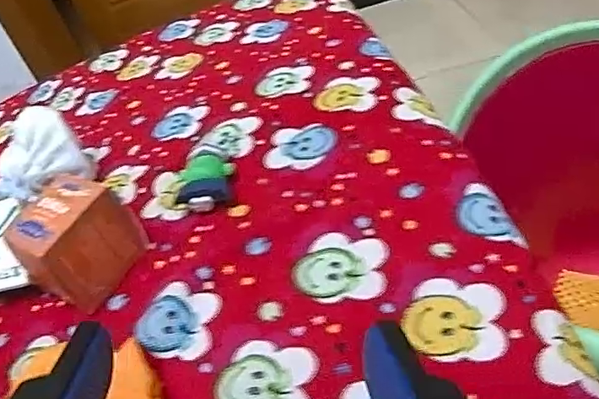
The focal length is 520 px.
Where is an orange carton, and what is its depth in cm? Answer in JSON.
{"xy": [76, 239], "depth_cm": 22.6}
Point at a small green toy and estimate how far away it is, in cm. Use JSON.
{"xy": [207, 174], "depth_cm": 26.6}
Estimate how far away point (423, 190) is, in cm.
22.2
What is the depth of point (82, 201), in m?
0.233
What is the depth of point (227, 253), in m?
0.238
